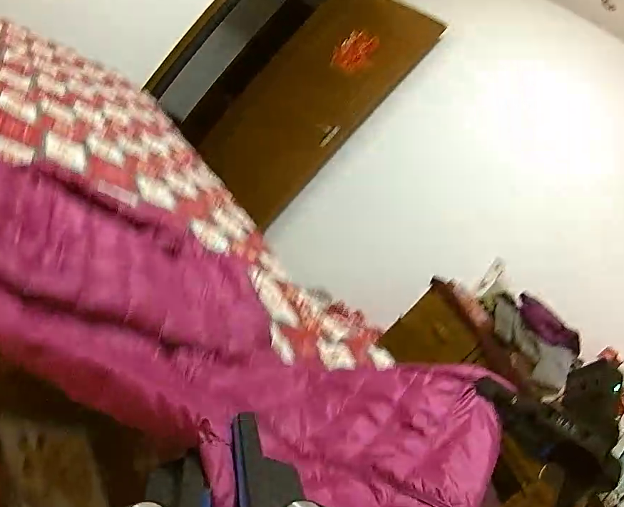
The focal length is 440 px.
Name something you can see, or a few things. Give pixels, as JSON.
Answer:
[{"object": "magenta puffer jacket", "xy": [107, 277]}]

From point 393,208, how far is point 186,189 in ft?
5.562

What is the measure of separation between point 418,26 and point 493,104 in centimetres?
72.7

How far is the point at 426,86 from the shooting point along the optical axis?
250.6 centimetres

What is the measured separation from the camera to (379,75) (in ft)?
8.474

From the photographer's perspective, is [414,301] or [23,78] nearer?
[23,78]

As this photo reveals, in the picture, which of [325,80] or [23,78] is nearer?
[23,78]

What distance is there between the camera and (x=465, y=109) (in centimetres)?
234.0

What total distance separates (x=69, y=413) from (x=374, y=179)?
7.915 feet

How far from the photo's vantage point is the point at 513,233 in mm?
2054

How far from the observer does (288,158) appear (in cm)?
280.7

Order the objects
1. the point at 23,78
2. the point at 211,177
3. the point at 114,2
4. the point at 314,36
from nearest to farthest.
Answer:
the point at 23,78 → the point at 211,177 → the point at 114,2 → the point at 314,36

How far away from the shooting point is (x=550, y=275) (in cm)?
191.3

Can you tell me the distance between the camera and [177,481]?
0.087 m

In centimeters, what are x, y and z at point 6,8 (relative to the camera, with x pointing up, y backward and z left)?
(131.6, -156.4, 140.7)

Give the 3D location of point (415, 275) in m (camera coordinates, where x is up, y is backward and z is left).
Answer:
(-0.104, -2.274, -0.545)

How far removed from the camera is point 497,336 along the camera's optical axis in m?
1.539

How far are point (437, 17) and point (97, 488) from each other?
10.138 ft
